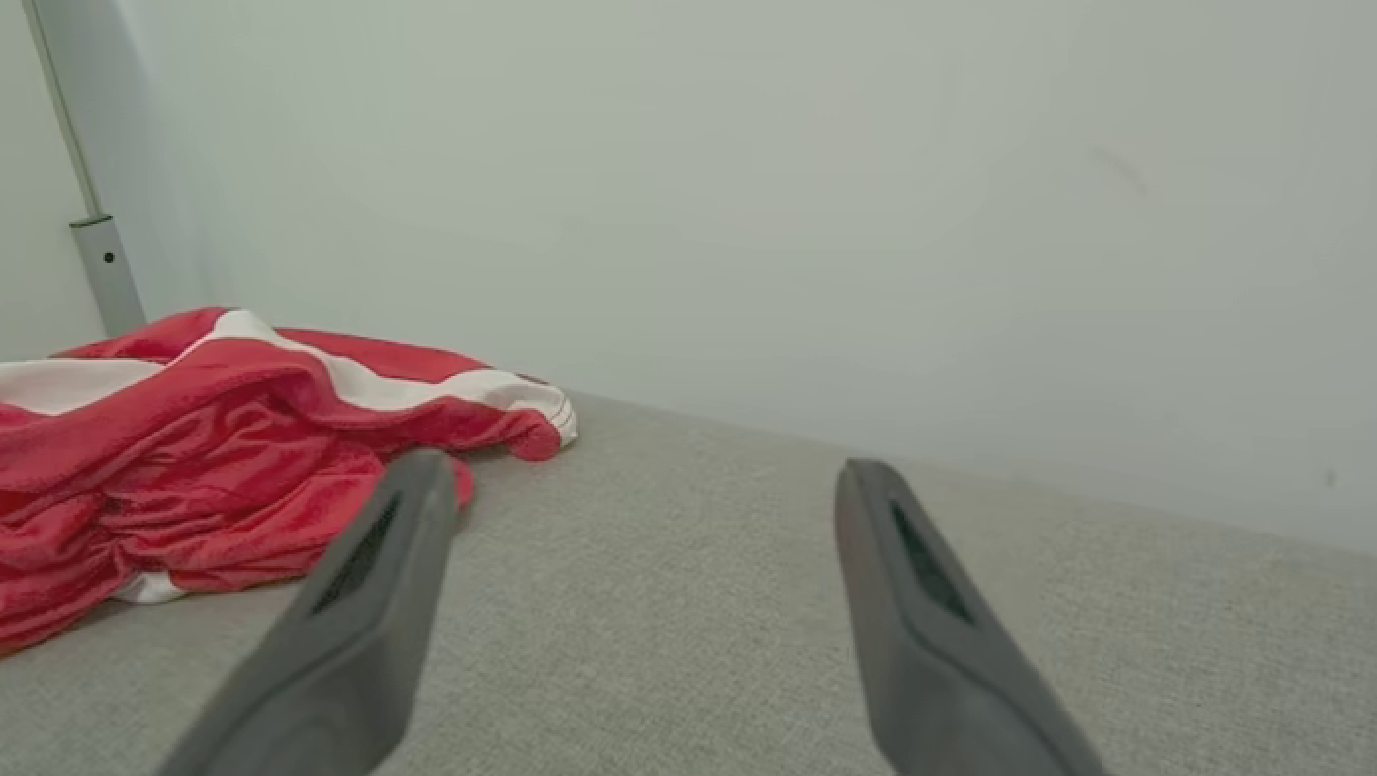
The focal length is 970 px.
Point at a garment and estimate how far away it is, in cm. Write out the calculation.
Position in the image: (145, 468)
Edges: (58, 358), (121, 595)
Apparent size = √((121 - 58)² + (595 - 358)²) = 245 px
True size ≈ 9.5 cm
Distance = focal length × true size / apparent size = 970 × 9.5 / 245 = 37.6 cm
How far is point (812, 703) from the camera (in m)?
0.269
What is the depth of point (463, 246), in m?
0.900
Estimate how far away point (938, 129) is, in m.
0.605
